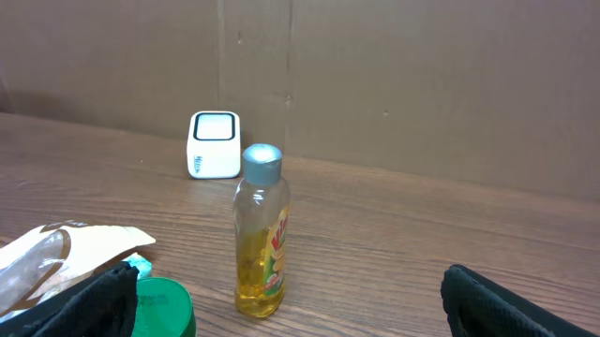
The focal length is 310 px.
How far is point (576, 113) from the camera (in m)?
0.511
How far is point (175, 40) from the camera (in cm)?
61.7
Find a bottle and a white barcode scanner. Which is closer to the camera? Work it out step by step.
Bottle: pixel (261, 200), depth ≈ 24.2 cm
White barcode scanner: pixel (213, 137), depth ≈ 53.3 cm
Comparison: 24.2 < 53.3
Closer to the camera: bottle
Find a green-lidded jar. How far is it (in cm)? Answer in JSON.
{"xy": [165, 318], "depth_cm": 19.1}
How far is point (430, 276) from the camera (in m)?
0.355
